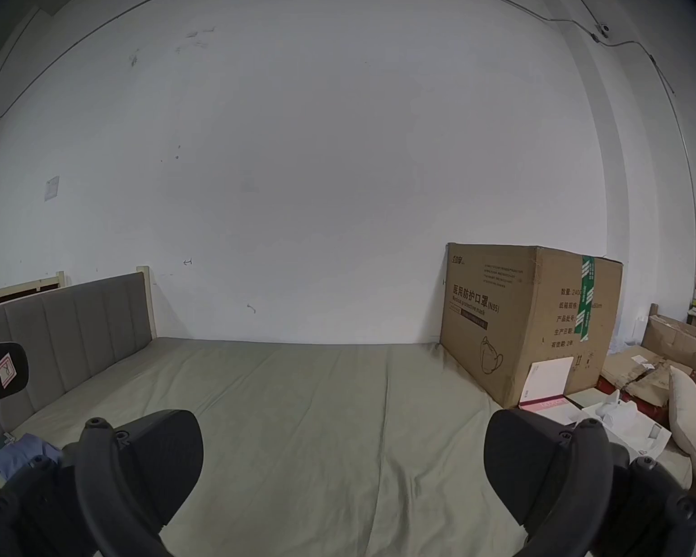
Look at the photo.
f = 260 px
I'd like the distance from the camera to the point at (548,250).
56.6 cm
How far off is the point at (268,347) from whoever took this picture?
109.2 cm
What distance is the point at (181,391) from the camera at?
65.2 cm
